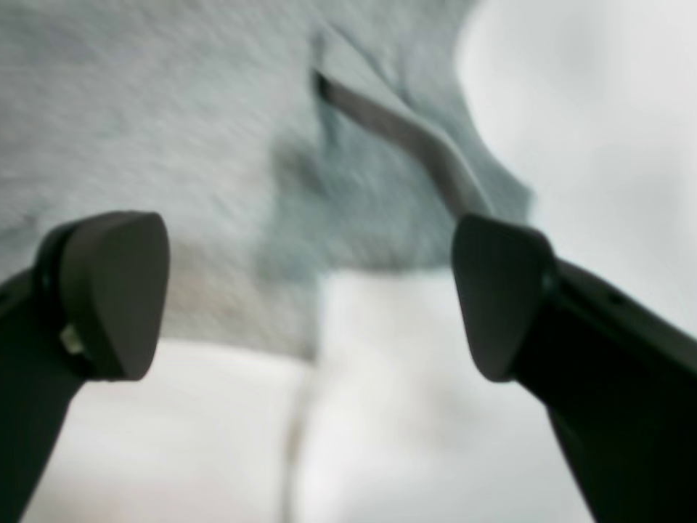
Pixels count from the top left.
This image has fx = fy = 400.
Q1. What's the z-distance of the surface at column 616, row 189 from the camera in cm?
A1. Approx. 18.8 centimeters

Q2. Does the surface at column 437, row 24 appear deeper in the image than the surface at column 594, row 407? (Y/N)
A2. Y

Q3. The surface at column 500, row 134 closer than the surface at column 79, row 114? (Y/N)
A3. Y

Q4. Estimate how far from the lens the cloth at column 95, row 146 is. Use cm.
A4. Approx. 23.6 centimeters

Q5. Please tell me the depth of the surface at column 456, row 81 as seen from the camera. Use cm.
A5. Approx. 20.4 centimeters

